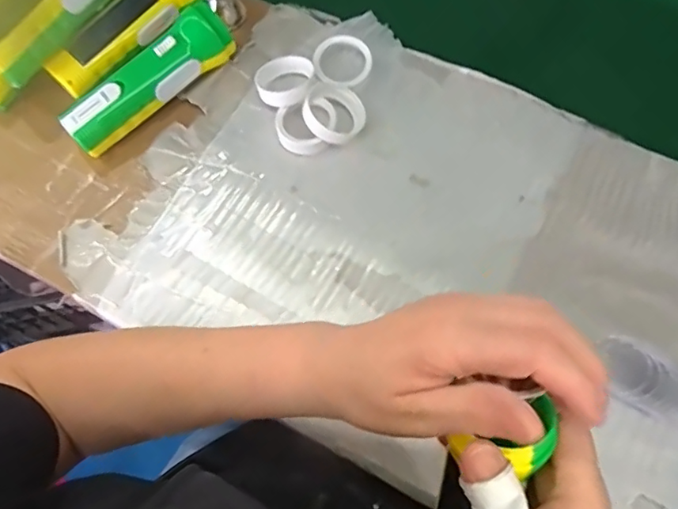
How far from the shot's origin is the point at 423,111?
0.478 meters

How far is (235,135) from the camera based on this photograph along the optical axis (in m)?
0.487

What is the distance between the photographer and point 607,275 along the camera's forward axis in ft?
1.332

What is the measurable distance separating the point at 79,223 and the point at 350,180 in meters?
0.232

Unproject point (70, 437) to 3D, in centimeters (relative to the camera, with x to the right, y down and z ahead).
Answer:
(-15.5, 10.6, 30.1)

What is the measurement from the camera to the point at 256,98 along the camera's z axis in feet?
1.624

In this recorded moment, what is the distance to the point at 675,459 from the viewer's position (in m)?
0.355

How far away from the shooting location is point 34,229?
1.531 feet

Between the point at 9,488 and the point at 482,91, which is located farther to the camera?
the point at 482,91

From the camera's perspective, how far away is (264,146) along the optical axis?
47.8 cm

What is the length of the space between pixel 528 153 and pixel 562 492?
0.984ft

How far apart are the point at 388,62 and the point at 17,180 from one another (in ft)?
1.156

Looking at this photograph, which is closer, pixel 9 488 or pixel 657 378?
pixel 9 488

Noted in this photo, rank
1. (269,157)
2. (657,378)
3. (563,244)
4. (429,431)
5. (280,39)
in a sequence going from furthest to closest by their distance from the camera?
(280,39) → (269,157) → (563,244) → (657,378) → (429,431)

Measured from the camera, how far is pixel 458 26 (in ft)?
3.079

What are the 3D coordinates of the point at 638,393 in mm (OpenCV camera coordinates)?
(213, 98, 365)

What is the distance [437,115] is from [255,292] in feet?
0.729

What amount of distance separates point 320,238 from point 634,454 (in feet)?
0.923

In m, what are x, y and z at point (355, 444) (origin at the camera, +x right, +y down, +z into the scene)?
(0.012, 0.136, 0.369)

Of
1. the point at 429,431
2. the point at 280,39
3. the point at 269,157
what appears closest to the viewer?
the point at 429,431

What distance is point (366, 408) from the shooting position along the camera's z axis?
243mm

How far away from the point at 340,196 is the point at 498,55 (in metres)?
0.662

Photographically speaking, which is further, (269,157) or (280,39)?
(280,39)
